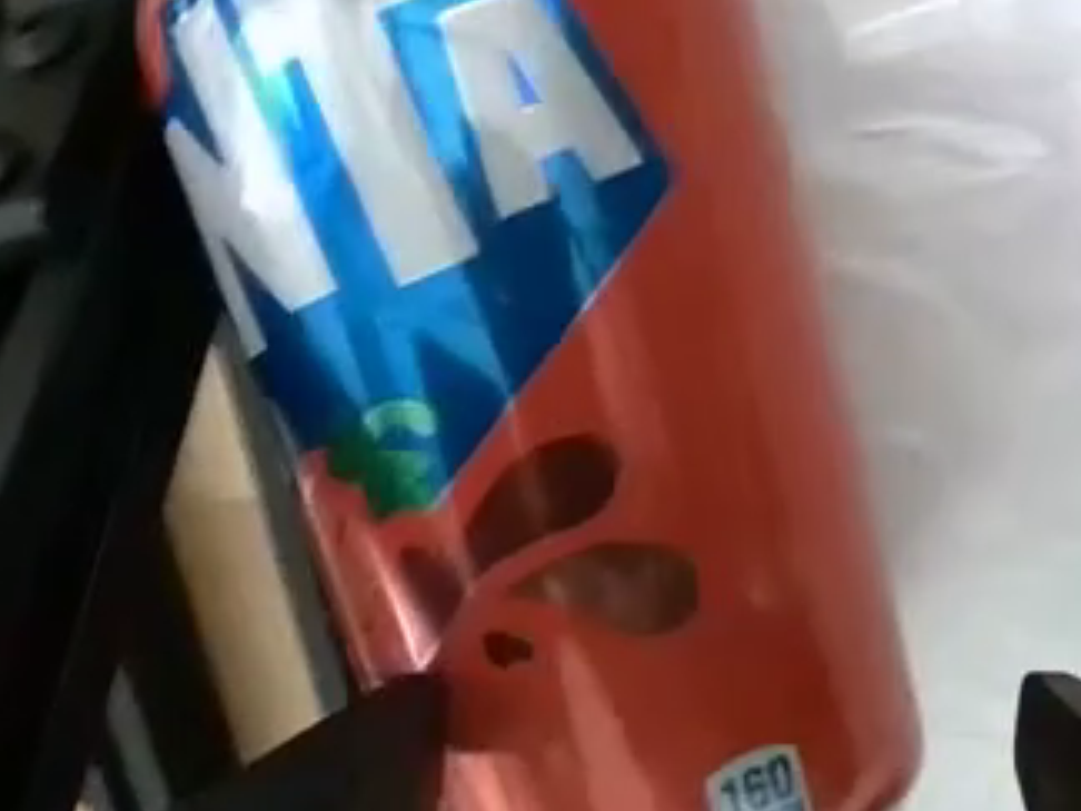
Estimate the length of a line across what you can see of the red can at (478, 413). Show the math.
Physical size ≈ 5.3 cm
Opposite edges: (292, 456), (822, 335)
Apparent size = √((822 − 292)² + (456 − 335)²) = 544 px
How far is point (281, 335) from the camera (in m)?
0.10
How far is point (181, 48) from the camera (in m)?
0.09
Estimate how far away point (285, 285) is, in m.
0.10
